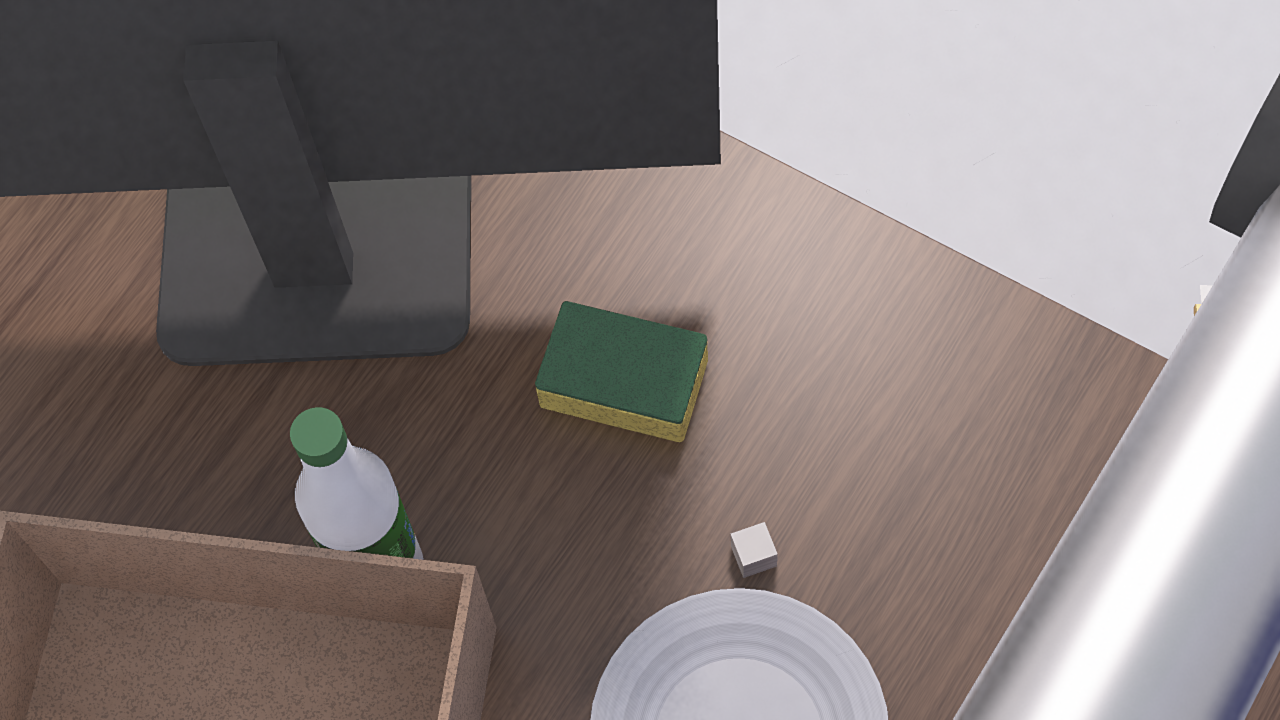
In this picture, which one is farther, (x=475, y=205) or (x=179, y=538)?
(x=475, y=205)

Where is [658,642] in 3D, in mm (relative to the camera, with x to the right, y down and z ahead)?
(12, 182, 1384)

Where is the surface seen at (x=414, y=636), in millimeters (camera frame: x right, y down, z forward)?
(-148, 181, 1407)

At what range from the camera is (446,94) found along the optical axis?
133.9cm

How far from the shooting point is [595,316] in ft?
4.793

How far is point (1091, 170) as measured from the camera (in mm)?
2269

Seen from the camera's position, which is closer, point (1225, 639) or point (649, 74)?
point (1225, 639)

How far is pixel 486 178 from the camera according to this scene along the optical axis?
1.554 metres

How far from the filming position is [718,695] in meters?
1.380

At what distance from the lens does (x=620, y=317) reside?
4.789ft

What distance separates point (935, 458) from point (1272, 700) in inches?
10.44

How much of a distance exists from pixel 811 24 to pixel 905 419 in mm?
991

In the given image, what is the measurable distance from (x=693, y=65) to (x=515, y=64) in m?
0.109

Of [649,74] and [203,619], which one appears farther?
[203,619]

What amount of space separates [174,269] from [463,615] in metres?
0.390

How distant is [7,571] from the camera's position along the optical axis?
4.390 feet

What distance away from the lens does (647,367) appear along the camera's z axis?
4.735ft
